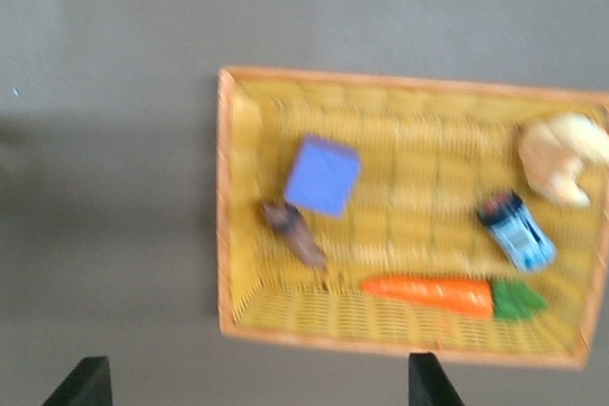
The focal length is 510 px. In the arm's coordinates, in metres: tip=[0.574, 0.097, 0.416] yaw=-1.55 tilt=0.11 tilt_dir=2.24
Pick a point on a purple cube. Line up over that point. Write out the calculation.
Purple cube: at (325, 172)
Going straight down, the gripper lands at: (311, 174)
Error right in the image ≈ 0.014 m
Error up in the image ≈ 0.003 m
Image right, in the arm's axes = (cos(yaw), sin(yaw)) = (cos(-1.55), sin(-1.55)) = (0.021, -1.000)
Image up, in the arm's axes = (-sin(yaw), cos(yaw)) = (1.000, 0.021)
Move = error right × image right + error up × image up = 0.014 × (0.021, -1.000) + 0.003 × (1.000, 0.021) = (0.003, -0.014) m
Target = tip + move = (0.574, 0.097) + (0.003, -0.014) = (0.577, 0.083) m
Distance to move = √(0.003² + (-0.014)²) = 0.014 m
Already lined up (within 0.02 m)? 0.014 < 0.02, so yes
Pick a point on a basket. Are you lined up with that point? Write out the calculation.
Basket: at (432, 142)
Going straight down, the gripper lands at: (311, 174)
Error right in the image ≈ 0.130 m
Error up in the image ≈ 0.025 m
Image right, in the arm's axes = (cos(yaw), sin(yaw)) = (cos(-1.55), sin(-1.55)) = (0.021, -1.000)
Image up, in the arm's axes = (-sin(yaw), cos(yaw)) = (1.000, 0.021)
Move = error right × image right + error up × image up = 0.130 × (0.021, -1.000) + 0.025 × (1.000, 0.021) = (0.028, -0.129) m
Target = tip + move = (0.574, 0.097) + (0.028, -0.129) = (0.602, -0.032) m
Distance to move = √(0.028² + (-0.129)²) = 0.132 m
Lined up (within 0.02 m)? 0.132 ≥ 0.02, so no
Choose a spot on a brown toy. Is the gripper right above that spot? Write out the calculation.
Brown toy: at (555, 146)
Going straight down, the gripper lands at: (311, 174)
Error right in the image ≈ 0.237 m
Error up in the image ≈ 0.028 m
Image right, in the arm's axes = (cos(yaw), sin(yaw)) = (cos(-1.55), sin(-1.55)) = (0.021, -1.000)
Image up, in the arm's axes = (-sin(yaw), cos(yaw)) = (1.000, 0.021)
Move = error right × image right + error up × image up = 0.237 × (0.021, -1.000) + 0.028 × (1.000, 0.021) = (0.033, -0.236) m
Target = tip + move = (0.574, 0.097) + (0.033, -0.236) = (0.607, -0.139) m
Distance to move = √(0.033² + (-0.236)²) = 0.238 m
Lined up (within 0.02 m)? 0.238 ≥ 0.02, so no
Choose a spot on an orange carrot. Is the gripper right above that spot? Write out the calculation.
Orange carrot: at (468, 296)
Going straight down, the gripper lands at: (311, 174)
Error right in the image ≈ 0.170 m
Error up in the image ≈ -0.142 m
Image right, in the arm's axes = (cos(yaw), sin(yaw)) = (cos(-1.55), sin(-1.55)) = (0.021, -1.000)
Image up, in the arm's axes = (-sin(yaw), cos(yaw)) = (1.000, 0.021)
Move = error right × image right + error up × image up = 0.170 × (0.021, -1.000) + (-0.142) × (1.000, 0.021) = (-0.138, -0.173) m
Target = tip + move = (0.574, 0.097) + (-0.138, -0.173) = (0.436, -0.076) m
Distance to move = √((-0.138)² + (-0.173)²) = 0.221 m
Lined up (within 0.02 m)? 0.221 ≥ 0.02, so no
